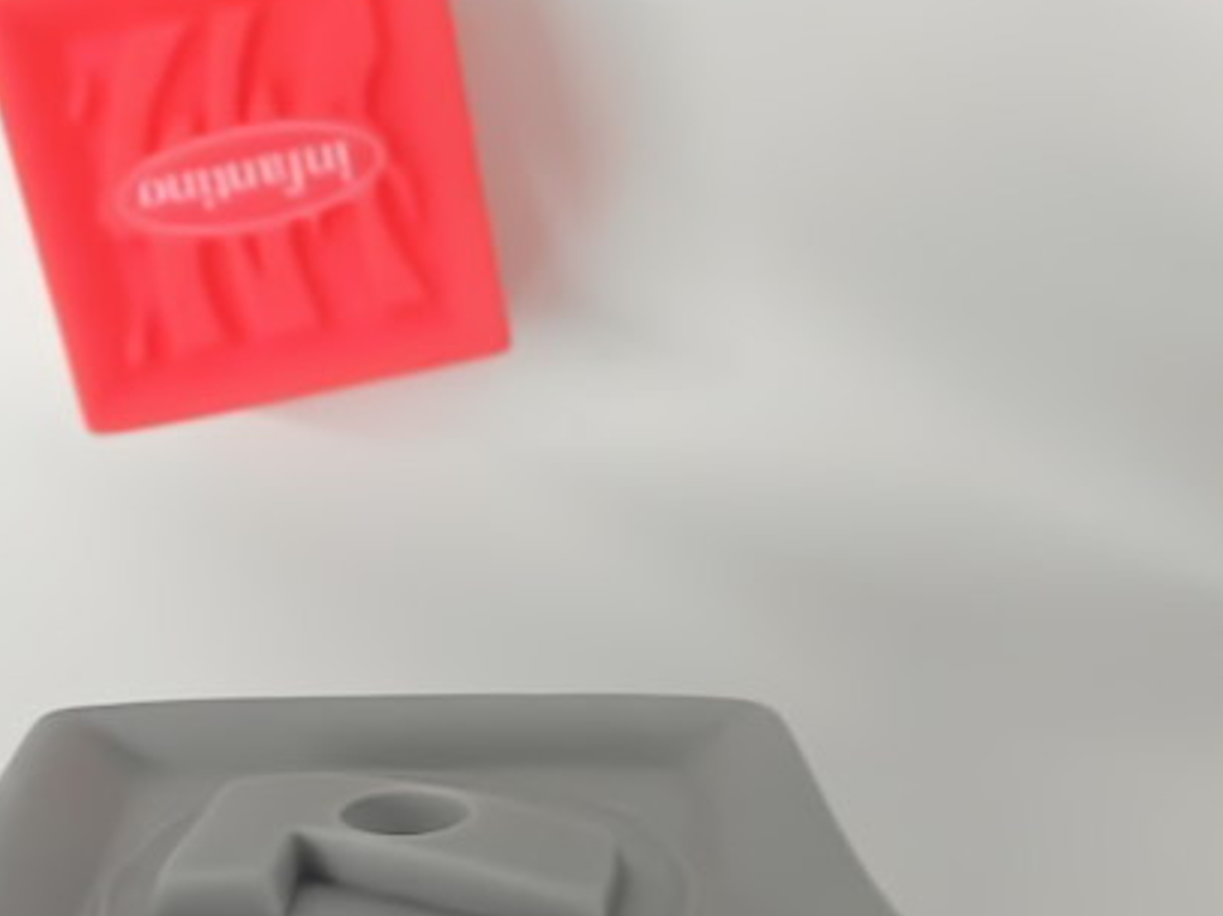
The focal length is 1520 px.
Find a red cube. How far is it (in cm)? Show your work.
Pixel: (241, 136)
Edges: (27, 207), (470, 123)
Apparent size = sqrt((470 - 27)^2 + (207 - 123)^2) = 451 px
Real size: about 5.4 cm
Depth = focal length * real size / apparent size = 1520 * 5.4 / 451 = 18.2 cm
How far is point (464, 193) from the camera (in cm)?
18.5
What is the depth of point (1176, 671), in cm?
25.2
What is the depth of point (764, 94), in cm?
22.7
